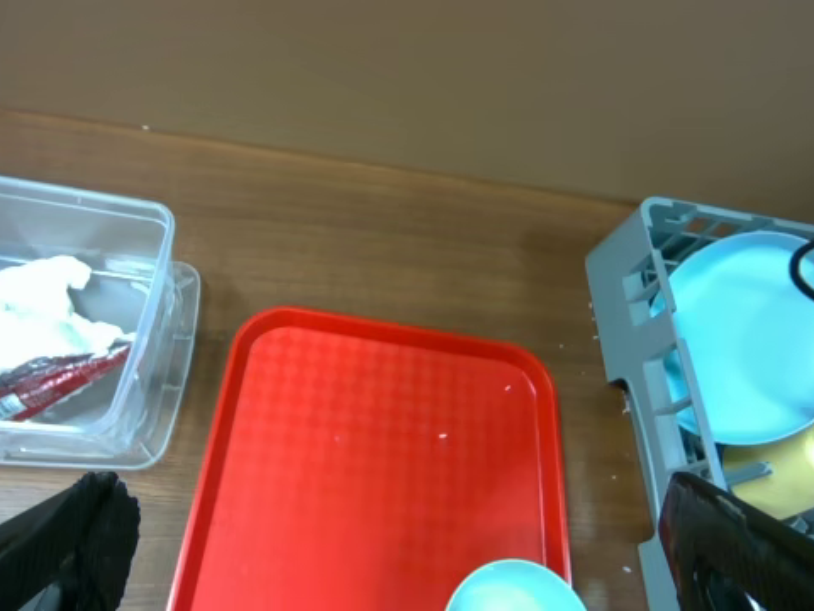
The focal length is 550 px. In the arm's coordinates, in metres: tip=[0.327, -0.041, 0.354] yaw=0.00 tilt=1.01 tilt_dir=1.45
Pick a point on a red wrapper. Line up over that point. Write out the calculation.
Red wrapper: at (50, 379)
Where the gripper would land: (294, 603)
Gap right in the image: about -0.190 m
Gap up in the image: about 0.134 m
Image right, in the arm's axes = (cos(yaw), sin(yaw)) = (cos(0.00), sin(0.00)) = (1.000, 0.000)
Image up, in the arm's axes = (-sin(yaw), cos(yaw)) = (0.000, 1.000)
Move = gap right * image right + gap up * image up = -0.190 * (1.000, 0.000) + 0.134 * (0.000, 1.000) = (-0.190, 0.134) m
Goal = tip + move = (0.327, -0.041) + (-0.190, 0.134) = (0.137, 0.093) m
Distance to move = sqrt((-0.190)^2 + 0.134^2) = 0.232 m
Already lined up (within 0.02 m)? 0.232 >= 0.02, so no
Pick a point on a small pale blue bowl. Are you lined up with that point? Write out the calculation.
Small pale blue bowl: at (512, 584)
Where the gripper would land: (294, 603)
Gap right in the image: about 0.162 m
Gap up in the image: about 0.016 m
Image right, in the arm's axes = (cos(yaw), sin(yaw)) = (cos(0.00), sin(0.00)) = (1.000, 0.000)
Image up, in the arm's axes = (-sin(yaw), cos(yaw)) = (0.000, 1.000)
Move = gap right * image right + gap up * image up = 0.162 * (1.000, 0.000) + 0.016 * (0.000, 1.000) = (0.162, 0.016) m
Goal = tip + move = (0.327, -0.041) + (0.162, 0.016) = (0.489, -0.025) m
Distance to move = sqrt(0.162^2 + 0.016^2) = 0.163 m
Lined up (within 0.02 m)? 0.163 >= 0.02, so no
